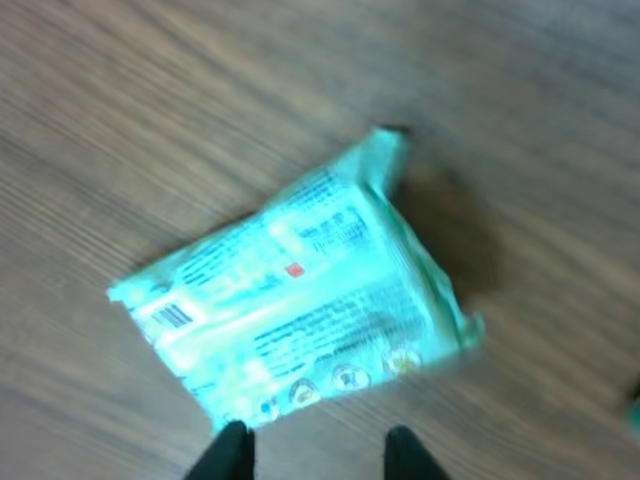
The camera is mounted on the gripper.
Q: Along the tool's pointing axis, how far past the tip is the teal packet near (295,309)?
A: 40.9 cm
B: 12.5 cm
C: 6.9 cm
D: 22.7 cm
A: C
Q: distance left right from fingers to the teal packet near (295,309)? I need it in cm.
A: 1.3 cm to the left
